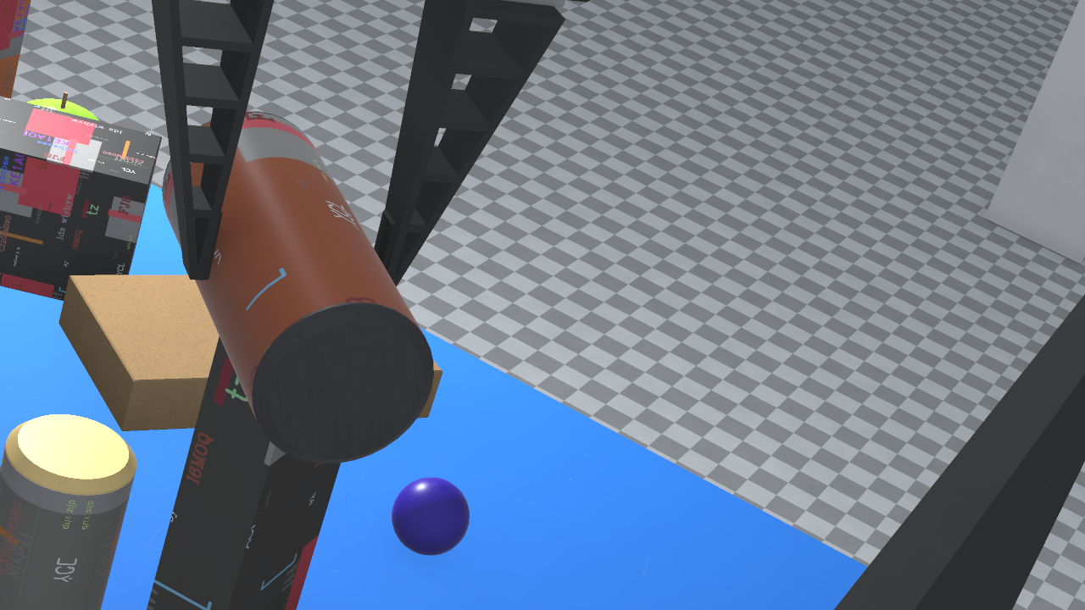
In the depth comparison of the can at (x=308, y=303) and the ball at (x=431, y=516), the closer one is the can.
Measured point to point, the can at (x=308, y=303) and the ball at (x=431, y=516) are 1.7 ft apart.
The estimated depth of the spot at (x=356, y=471) from the camera is 4.0 ft.
As the crow flies, the spot at (x=356, y=471) to the spot at (x=436, y=372) is 0.3 ft.
The camera is separated from the spot at (x=9, y=265) by 4.1 ft.
Measured from the camera, the spot at (x=666, y=184) is 11.0 ft away.
Along the camera's viewing axis, the spot at (x=280, y=474) is 3.2 ft out.
